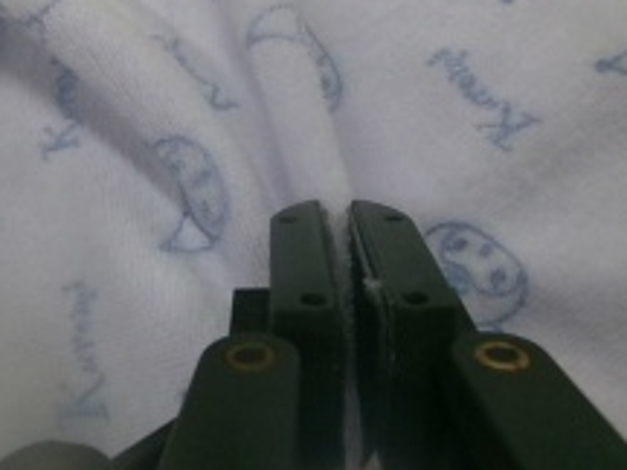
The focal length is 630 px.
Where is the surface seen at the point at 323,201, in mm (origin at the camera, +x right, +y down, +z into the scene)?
(2, -6, 114)

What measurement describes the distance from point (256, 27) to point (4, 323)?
0.266 ft

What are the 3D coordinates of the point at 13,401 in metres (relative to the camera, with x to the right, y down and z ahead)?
(-0.055, 0.030, 0.113)

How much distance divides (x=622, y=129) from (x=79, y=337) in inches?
4.26

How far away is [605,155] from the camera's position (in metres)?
0.12

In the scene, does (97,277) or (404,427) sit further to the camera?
(97,277)

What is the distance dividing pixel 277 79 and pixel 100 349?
0.06 meters

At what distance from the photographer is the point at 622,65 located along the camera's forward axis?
0.12 m

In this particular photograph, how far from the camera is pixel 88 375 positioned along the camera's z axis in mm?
113

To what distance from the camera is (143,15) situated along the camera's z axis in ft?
0.48

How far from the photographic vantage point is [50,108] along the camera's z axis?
0.14 metres

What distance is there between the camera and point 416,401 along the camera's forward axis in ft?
0.26

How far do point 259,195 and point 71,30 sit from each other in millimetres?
56

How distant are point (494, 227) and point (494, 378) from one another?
0.170 feet

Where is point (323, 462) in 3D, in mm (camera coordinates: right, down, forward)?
(1, 29, 80)

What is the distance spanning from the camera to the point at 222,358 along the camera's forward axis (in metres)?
0.07

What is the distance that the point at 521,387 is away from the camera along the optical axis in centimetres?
6.6

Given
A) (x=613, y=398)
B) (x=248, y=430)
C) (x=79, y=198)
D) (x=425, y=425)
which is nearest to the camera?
(x=248, y=430)

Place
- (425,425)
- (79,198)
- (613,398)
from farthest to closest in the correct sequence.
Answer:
1. (79,198)
2. (613,398)
3. (425,425)

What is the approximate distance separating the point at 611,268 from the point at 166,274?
78mm

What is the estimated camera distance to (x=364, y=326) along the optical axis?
89mm

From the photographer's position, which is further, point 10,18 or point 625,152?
point 10,18

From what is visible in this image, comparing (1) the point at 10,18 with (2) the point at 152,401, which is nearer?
(2) the point at 152,401
